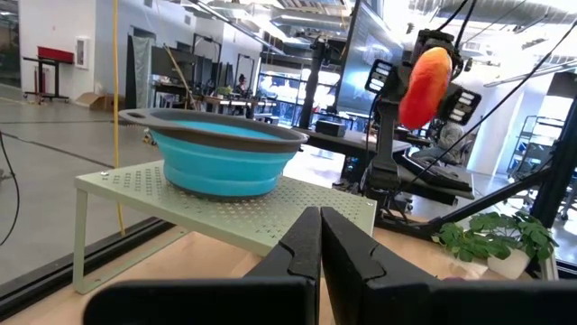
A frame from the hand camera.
Q1. To bring the red-orange-yellow oblong fruit located at (429, 79) to the blue bowl located at (227, 153), is the motion to the right or to the left in the image?
A1. left

Q2. Answer up or down. In the frame, which way is the blue bowl located at (227, 153) from the red-orange-yellow oblong fruit located at (429, 79)?
A2. down

